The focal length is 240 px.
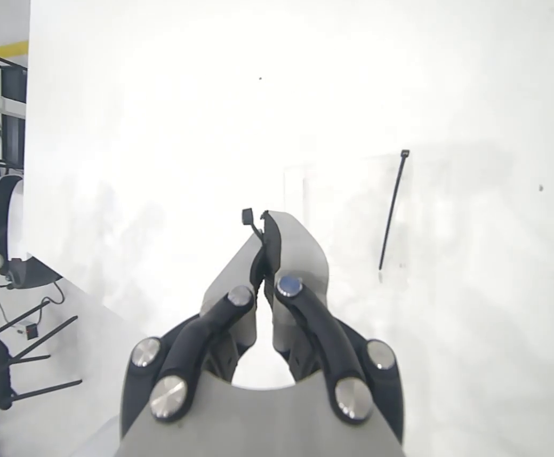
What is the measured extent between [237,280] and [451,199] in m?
0.179

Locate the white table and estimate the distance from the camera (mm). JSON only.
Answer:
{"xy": [179, 70], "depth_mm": 298}

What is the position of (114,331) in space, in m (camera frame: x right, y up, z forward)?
(-1.144, -0.730, 1.699)

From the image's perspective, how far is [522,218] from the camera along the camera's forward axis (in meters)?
0.162

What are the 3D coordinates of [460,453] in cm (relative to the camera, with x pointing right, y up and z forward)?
(14.9, -18.1, 18.8)

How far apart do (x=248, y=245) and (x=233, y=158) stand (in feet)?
0.598

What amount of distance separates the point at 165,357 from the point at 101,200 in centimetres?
42.7

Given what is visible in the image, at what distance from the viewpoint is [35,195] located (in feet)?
1.631

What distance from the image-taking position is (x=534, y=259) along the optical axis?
16.0 cm

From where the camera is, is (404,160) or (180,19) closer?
(404,160)

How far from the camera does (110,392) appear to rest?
6.011 feet

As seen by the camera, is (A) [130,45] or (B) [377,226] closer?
(B) [377,226]

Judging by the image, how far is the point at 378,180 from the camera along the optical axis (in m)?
0.205

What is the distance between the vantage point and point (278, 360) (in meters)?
0.261

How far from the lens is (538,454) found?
0.164 m

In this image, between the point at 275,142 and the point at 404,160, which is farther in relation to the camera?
the point at 275,142

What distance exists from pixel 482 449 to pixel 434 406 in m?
0.040

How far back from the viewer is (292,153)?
24.0cm

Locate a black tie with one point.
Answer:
(247,216)

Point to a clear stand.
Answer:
(340, 199)
